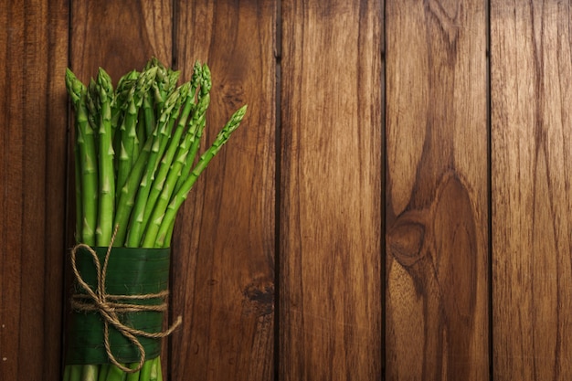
the jute twine actual length: 3.9 inches
gripper opening for the green leaf wrap: 2.8 inches
